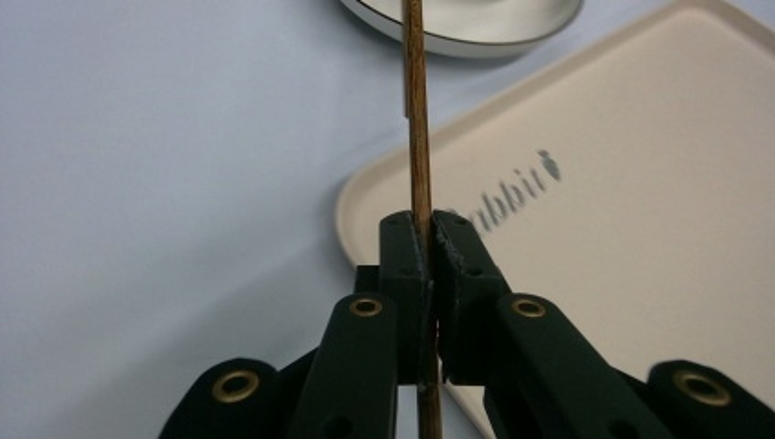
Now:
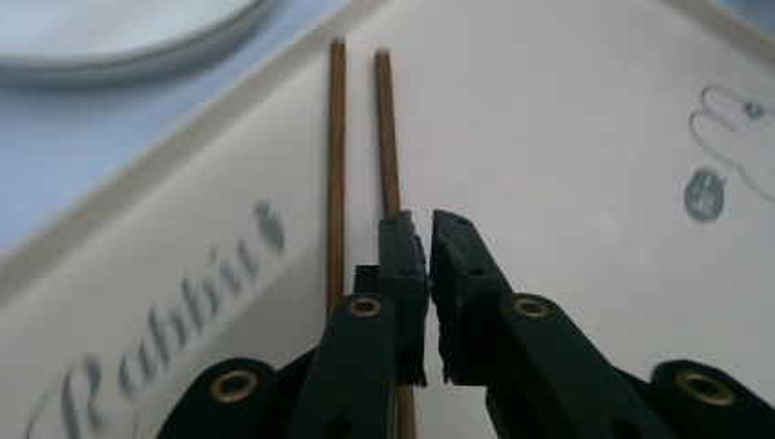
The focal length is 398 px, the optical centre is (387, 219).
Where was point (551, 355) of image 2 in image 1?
on the gripper
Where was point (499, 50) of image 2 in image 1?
[689, 94]
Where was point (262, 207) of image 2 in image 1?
[542, 152]
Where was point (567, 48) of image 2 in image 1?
[739, 103]
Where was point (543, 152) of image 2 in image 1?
[725, 166]
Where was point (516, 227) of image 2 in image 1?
[707, 207]
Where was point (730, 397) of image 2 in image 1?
on the gripper
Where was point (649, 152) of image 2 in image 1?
out of view
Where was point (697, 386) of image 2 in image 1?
on the gripper
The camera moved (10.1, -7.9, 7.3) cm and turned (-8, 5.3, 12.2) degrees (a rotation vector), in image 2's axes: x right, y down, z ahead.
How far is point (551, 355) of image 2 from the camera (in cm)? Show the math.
Match in image 1: it moves with the camera, so can't triangulate
Estimated depth ≈ 5.7 cm
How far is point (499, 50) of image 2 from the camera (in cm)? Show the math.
Match in image 1: (689, 94)
Lens distortion: small
Without the rotation = (689, 94) rotated by (8, -5.3, -12.2) degrees = (614, -19)
Parallax in x = 614 - 499 = 115 px
Pixels from centre = 614 - 387 = 227 px
Depth = (focal length * move right - pixels from centre * move ahead) / parallax = (398 * 10.1 - 227 * 7.3) / 115 = (4019.8 - 1657.1) / 115 = 2362.7 / 115 = 20.5 cm
